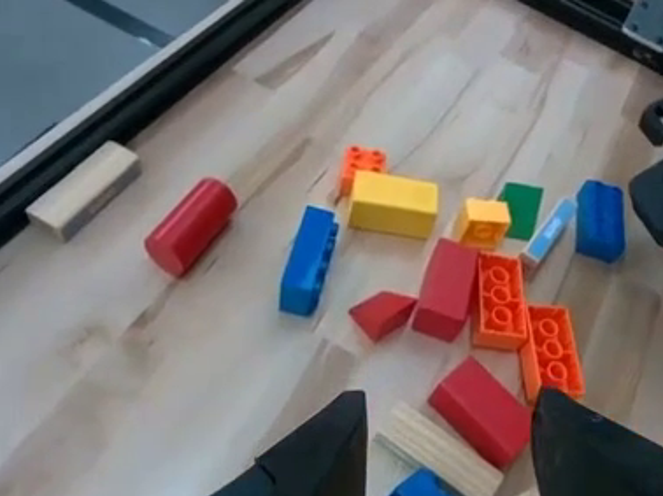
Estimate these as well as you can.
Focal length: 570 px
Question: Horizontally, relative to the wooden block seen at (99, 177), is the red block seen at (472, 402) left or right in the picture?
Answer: right

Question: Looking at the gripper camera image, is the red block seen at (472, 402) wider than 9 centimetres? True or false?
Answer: false

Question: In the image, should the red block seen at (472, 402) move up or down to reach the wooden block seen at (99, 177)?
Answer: up

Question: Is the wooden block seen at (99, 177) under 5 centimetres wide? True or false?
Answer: true

